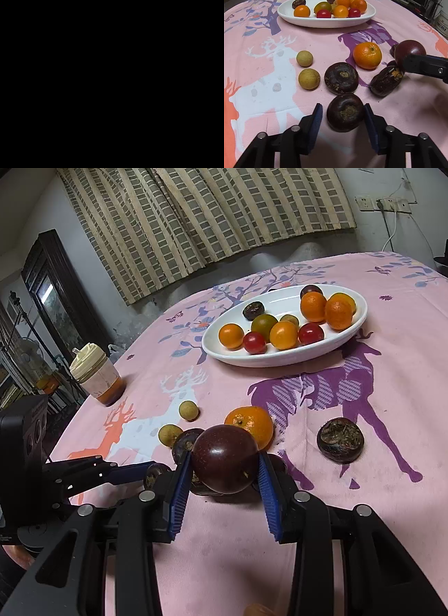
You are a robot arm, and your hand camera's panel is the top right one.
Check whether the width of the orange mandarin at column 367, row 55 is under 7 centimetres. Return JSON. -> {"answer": true}
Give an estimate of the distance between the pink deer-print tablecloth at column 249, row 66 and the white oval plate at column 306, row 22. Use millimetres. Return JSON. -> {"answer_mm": 126}
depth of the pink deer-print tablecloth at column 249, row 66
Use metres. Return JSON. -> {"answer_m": 0.145}
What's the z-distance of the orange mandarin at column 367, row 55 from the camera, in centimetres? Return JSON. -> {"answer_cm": 15.4}
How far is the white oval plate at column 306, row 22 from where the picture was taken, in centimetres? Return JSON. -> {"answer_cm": 18.5}
